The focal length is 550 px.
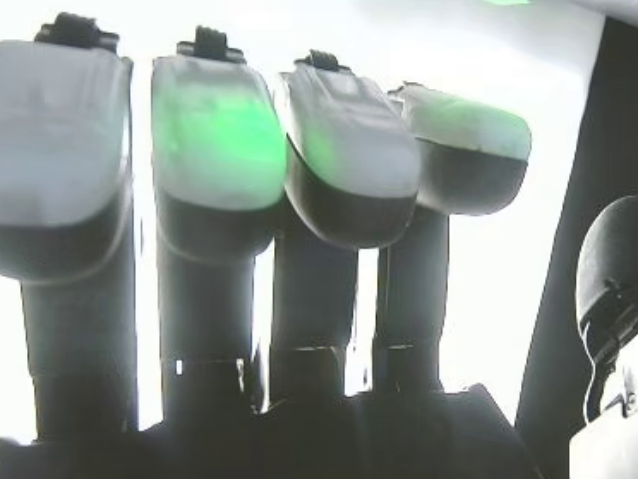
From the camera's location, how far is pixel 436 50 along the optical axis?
0.465 m

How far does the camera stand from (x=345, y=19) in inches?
16.93

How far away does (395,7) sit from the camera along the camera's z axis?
0.442 metres

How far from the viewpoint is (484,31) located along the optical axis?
479mm

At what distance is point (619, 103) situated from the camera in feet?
1.818

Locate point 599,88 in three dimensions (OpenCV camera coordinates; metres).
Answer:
(0.284, -0.156, 0.545)

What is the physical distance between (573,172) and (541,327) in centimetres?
18.1

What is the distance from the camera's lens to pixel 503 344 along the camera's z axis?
1.984 ft

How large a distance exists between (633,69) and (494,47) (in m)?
0.181

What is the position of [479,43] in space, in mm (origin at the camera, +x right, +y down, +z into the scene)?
(138, -168, 480)

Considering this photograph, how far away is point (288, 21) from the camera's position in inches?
16.34

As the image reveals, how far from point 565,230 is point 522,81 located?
176 millimetres

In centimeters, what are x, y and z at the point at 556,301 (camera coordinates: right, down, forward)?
(27.6, 6.9, 60.5)

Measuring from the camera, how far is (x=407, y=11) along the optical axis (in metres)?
0.446

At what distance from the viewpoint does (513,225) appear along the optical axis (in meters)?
0.556
